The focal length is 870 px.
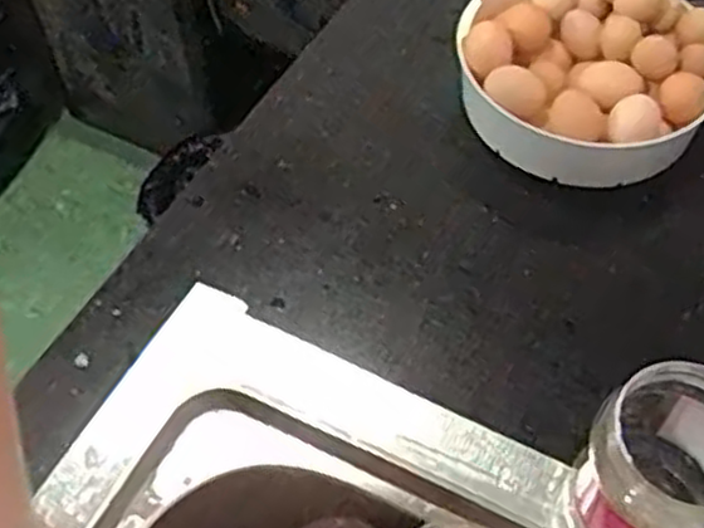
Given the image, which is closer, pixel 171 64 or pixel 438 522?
pixel 438 522

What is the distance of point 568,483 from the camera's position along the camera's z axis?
56.4 centimetres

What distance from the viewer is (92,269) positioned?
160.7 cm

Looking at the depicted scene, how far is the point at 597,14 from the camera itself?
72.6cm

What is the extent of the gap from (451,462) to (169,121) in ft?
3.393

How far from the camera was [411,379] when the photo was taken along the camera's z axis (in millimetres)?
617

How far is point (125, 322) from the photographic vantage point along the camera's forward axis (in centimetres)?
64.6

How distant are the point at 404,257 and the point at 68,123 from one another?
43.12 inches

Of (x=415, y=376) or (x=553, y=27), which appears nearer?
(x=415, y=376)

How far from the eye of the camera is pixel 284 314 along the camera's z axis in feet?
2.128

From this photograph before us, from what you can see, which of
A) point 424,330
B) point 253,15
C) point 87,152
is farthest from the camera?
point 87,152

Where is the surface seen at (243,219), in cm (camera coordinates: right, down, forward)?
(-8.6, -3.6, 69.9)

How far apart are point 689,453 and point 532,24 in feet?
1.237

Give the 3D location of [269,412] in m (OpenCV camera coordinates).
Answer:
(-0.056, 0.102, 0.616)

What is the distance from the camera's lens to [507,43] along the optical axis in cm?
69.3

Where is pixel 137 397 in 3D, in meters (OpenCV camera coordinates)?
(-0.147, 0.091, 0.624)

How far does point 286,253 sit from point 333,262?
0.127ft

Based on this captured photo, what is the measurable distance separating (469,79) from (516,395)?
25.8cm

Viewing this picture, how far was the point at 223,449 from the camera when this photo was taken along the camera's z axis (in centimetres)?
61.3

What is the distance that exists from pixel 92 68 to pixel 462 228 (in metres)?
0.983

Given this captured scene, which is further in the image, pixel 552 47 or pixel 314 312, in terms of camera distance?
pixel 552 47

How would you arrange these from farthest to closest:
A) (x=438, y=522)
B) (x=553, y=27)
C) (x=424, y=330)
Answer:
(x=553, y=27) > (x=424, y=330) > (x=438, y=522)

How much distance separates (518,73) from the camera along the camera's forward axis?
68.3 centimetres
